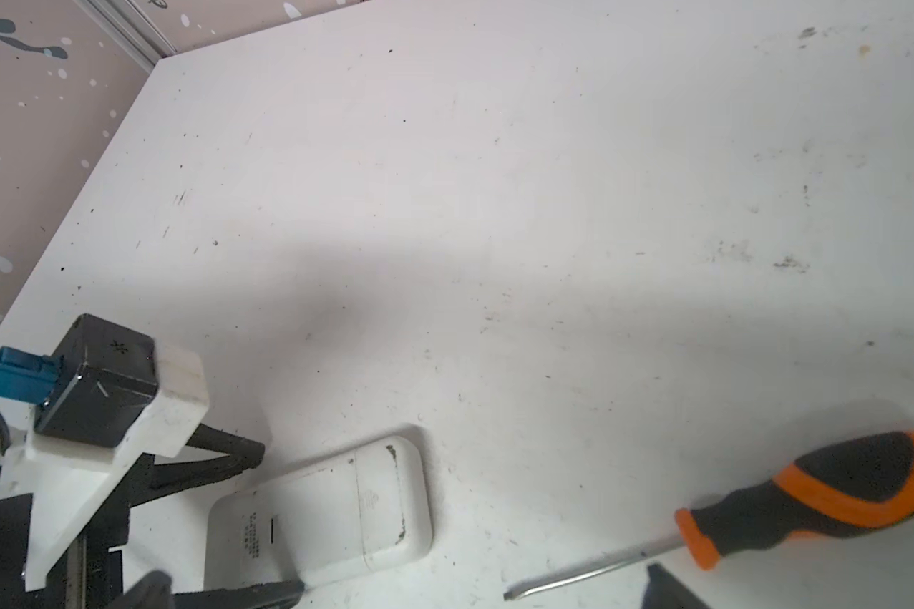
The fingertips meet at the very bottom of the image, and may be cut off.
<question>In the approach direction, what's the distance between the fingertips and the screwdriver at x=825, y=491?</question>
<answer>Still 2.0 inches.</answer>
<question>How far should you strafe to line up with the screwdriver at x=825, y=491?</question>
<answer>Best guess: 5.3 inches right.</answer>
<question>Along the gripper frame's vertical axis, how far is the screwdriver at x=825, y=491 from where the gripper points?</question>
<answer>Move the gripper 1.1 inches down.</answer>
